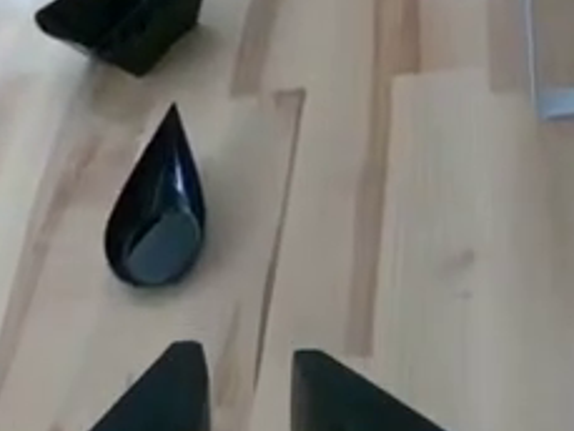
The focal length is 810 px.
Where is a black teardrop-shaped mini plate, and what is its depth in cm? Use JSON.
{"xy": [159, 216], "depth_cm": 35.8}
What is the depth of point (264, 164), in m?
0.391
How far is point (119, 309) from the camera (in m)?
0.369
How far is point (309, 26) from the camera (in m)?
0.444
